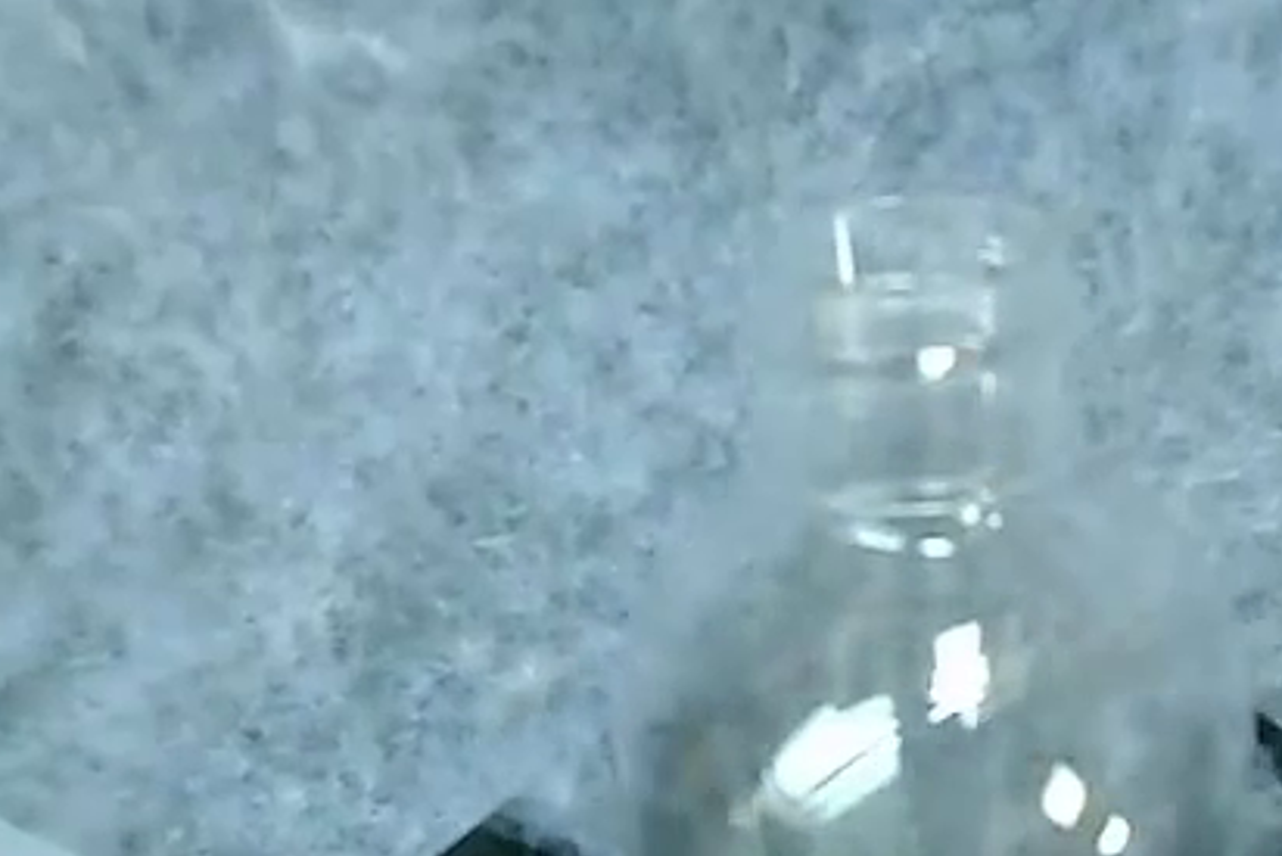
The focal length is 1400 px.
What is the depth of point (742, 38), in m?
0.093
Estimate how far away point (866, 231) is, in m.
0.098
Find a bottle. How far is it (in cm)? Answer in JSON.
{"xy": [941, 745], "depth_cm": 10.4}
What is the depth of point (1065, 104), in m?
0.095
